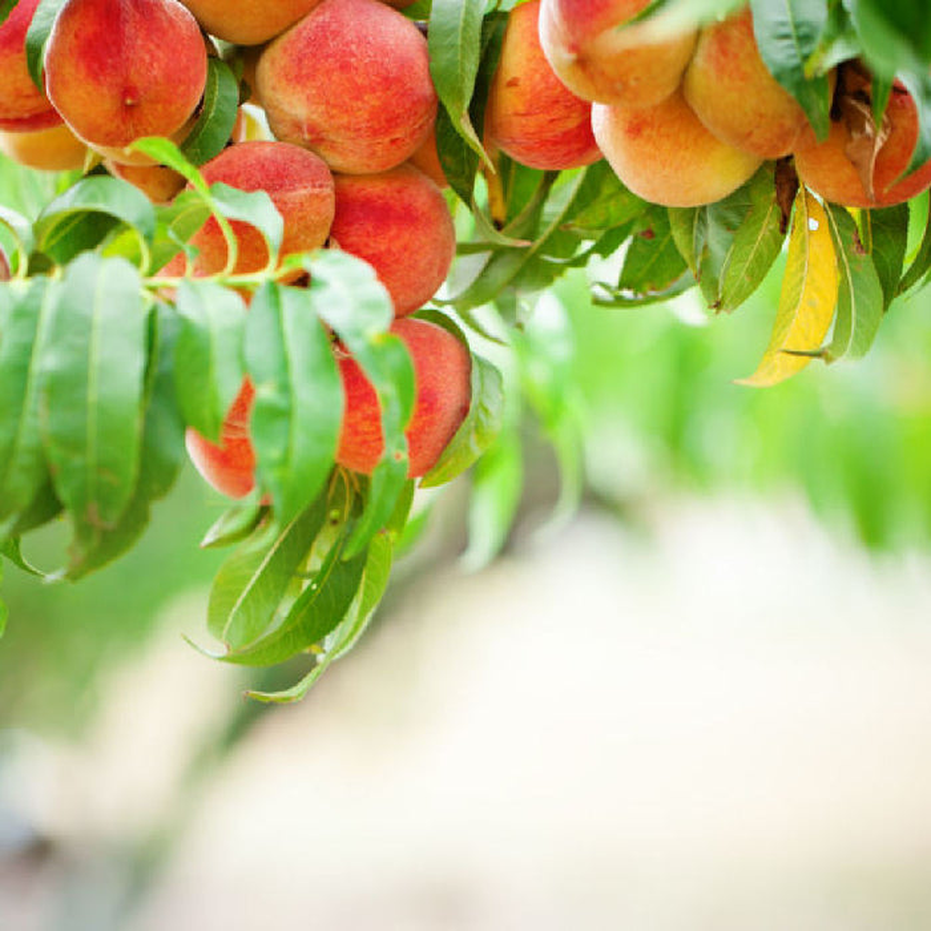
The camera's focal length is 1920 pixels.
Seen from the camera, the green leaf at x=379, y=365 lies at a depth of 0.65 metres.
Of the pair the peach at x=285, y=192 and the narrow green leaf at x=93, y=389, the one farther out is the peach.
Seen from the camera, the yellow leaf at x=802, y=297 lies at a depth of 0.85 metres.
The distance between the lens and the point at x=317, y=91 is 0.82 metres.
The green leaf at x=379, y=365 lies at a distance from the yellow leaf at x=802, y=297 of about 0.27 metres.
In camera coordinates, the point at x=337, y=265 has a depth of 0.68 metres.
